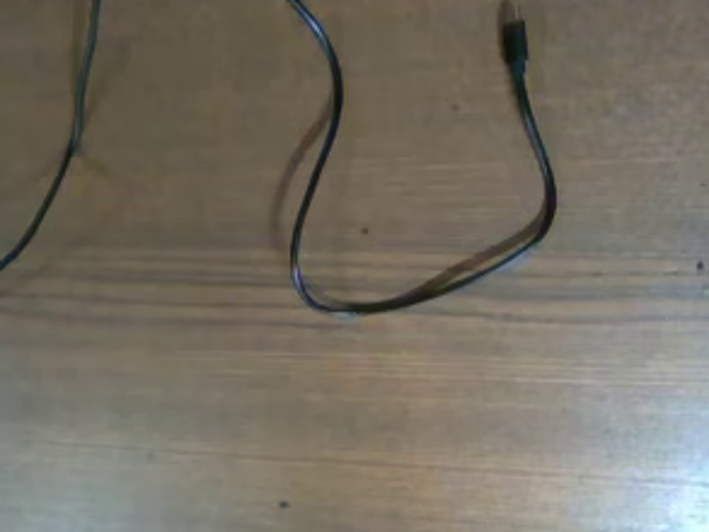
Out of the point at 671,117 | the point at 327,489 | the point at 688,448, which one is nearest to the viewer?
the point at 671,117

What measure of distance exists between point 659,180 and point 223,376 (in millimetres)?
212

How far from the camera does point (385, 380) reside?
0.371m

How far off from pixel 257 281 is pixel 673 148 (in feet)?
0.606

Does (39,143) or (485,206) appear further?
(39,143)

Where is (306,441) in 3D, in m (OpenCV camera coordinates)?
(-0.025, 0.086, 0.383)

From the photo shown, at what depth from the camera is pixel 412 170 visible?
351mm

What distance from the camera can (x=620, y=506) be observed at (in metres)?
0.366

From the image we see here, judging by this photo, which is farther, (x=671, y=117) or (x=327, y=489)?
(x=327, y=489)

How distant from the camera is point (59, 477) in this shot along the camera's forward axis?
0.409m

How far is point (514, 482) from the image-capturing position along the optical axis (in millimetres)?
371

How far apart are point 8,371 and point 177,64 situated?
0.619ft

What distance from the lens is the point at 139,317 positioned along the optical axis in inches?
15.13

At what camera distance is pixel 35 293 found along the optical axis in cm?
39.0

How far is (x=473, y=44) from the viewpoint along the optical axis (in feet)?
1.110

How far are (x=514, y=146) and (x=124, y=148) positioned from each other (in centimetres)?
17.8

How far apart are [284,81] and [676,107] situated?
160 millimetres

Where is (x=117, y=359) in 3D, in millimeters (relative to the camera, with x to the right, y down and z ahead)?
(-122, 48, 390)

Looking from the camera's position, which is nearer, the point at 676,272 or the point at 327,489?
the point at 676,272

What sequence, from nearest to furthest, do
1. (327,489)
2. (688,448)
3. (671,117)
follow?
(671,117) → (688,448) → (327,489)

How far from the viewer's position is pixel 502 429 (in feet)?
1.206

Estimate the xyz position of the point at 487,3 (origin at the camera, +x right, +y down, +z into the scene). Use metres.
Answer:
(0.053, -0.108, 0.334)

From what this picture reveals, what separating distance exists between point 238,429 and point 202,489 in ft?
0.135
